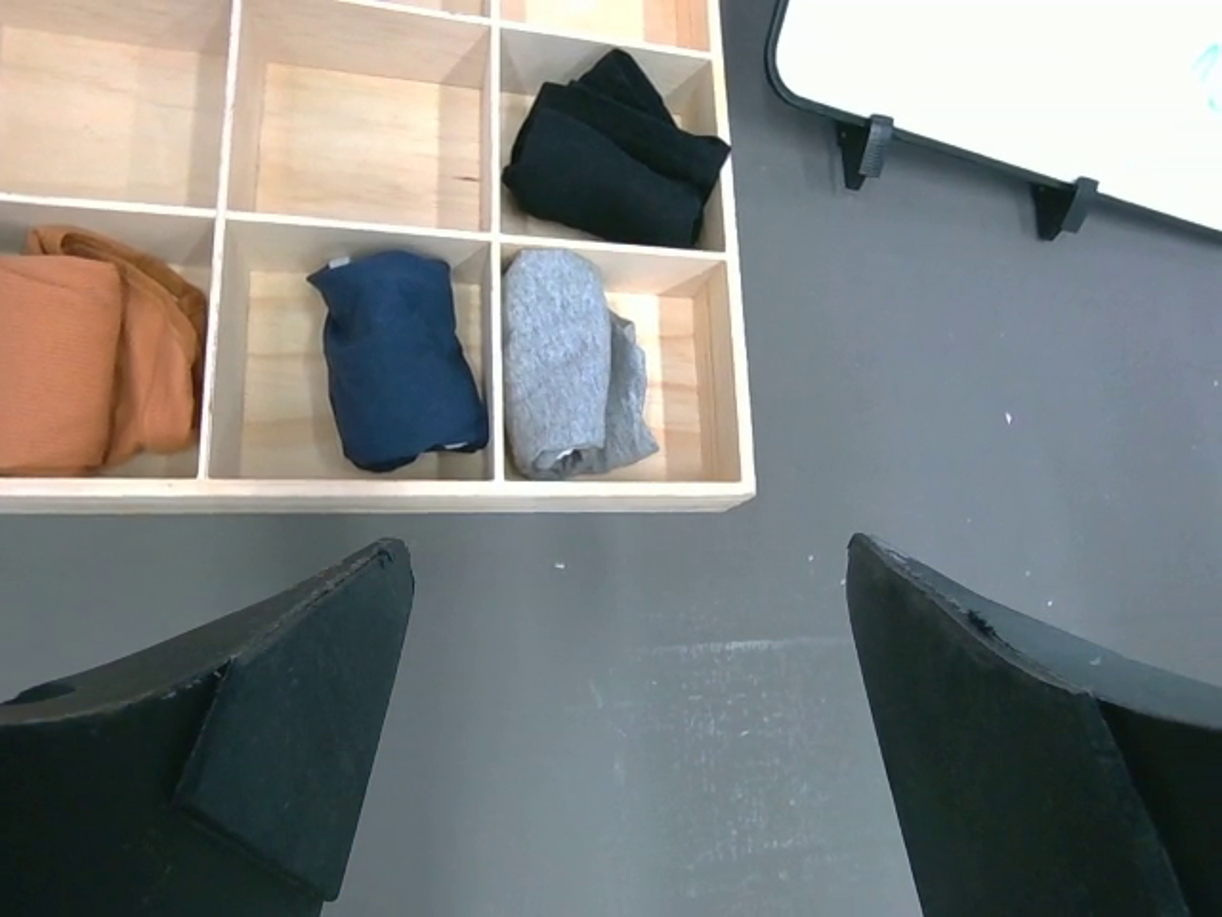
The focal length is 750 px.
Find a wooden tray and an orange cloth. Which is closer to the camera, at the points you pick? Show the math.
Wooden tray: pixel (252, 142), depth: about 34.4 cm
Orange cloth: pixel (155, 419), depth: about 29.5 cm
Comparison: 29.5 < 34.4
Answer: orange cloth
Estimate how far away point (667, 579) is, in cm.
36.2
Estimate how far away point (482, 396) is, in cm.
34.2
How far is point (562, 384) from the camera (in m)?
0.319
